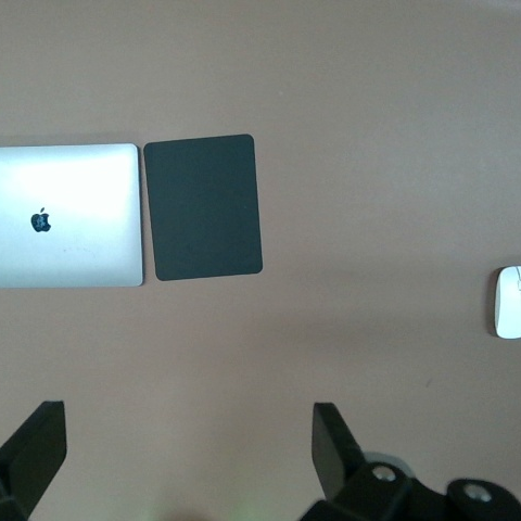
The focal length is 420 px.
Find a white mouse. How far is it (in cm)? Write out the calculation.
Location: (517, 287)
Edge pixels: (517, 266), (517, 338)
Size in pixels = 338 - 266 = 72 px
Physical size ~ 11.1 cm
Distance from the camera = focal length * physical size / size in pixels = 420 * 11.1 / 72 = 64.8 cm
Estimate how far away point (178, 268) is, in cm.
64.6
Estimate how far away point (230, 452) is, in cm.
68.3
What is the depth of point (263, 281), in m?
0.648
